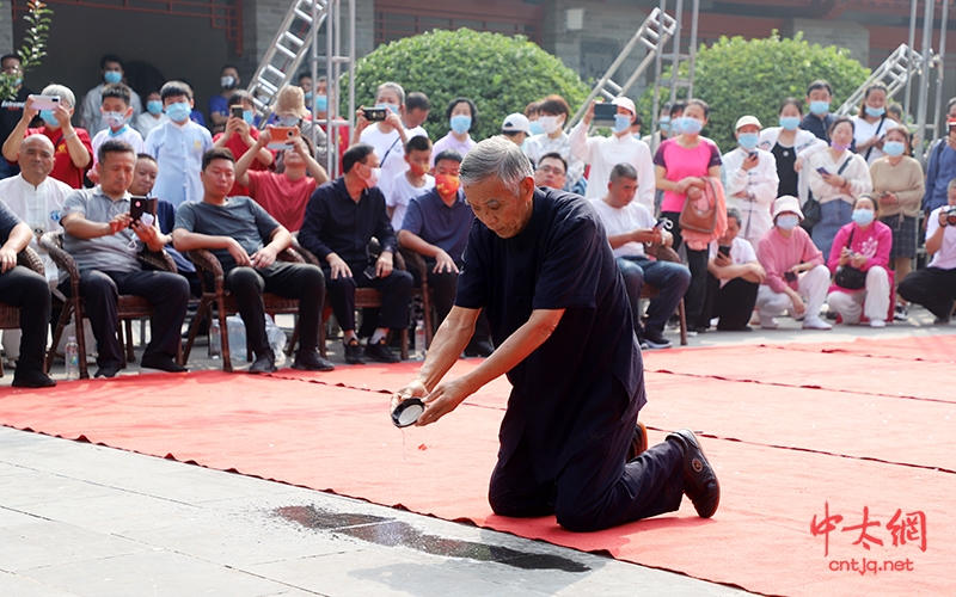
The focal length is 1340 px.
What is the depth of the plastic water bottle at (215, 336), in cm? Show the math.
Edge pixels: (214, 319), (215, 358)
Physical span ≈ 29.2 cm
Apparent span = sqrt((215 - 214)^2 + (358 - 319)^2) = 39 px
Distance from the camera = focal length * physical span / apparent span = 1340 * 29.2 / 39 = 1003.3 cm
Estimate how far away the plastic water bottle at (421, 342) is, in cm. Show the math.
Edge pixels: (420, 319), (420, 360)
Physical span ≈ 30.2 cm
Apparent span = 360 - 319 = 41 px
Distance from the camera = focal length * physical span / apparent span = 1340 * 30.2 / 41 = 987.0 cm
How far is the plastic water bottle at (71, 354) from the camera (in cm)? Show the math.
Edge pixels: (70, 335), (72, 379)
Physical span ≈ 27.9 cm
Apparent span = sqrt((72 - 70)^2 + (379 - 335)^2) = 44 px
Distance from the camera = focal length * physical span / apparent span = 1340 * 27.9 / 44 = 849.7 cm
